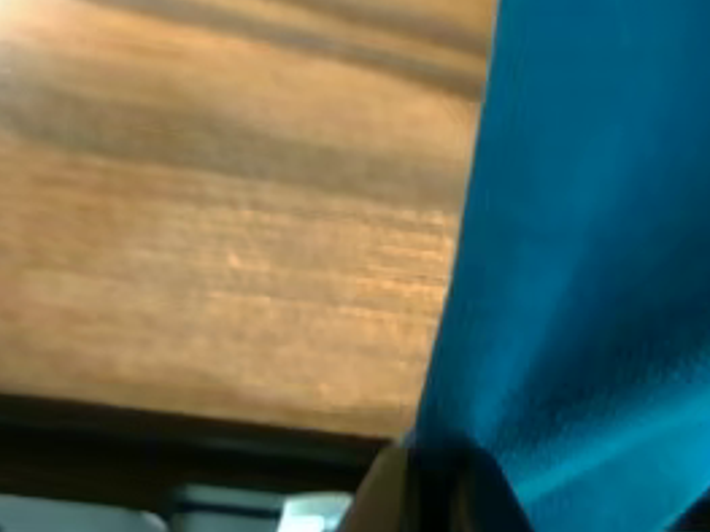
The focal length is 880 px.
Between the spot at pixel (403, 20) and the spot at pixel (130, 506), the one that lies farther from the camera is the spot at pixel (130, 506).
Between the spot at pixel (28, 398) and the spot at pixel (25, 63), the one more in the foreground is the spot at pixel (25, 63).
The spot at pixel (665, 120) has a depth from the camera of 14.3 cm.
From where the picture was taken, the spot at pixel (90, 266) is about 18.4 cm away.
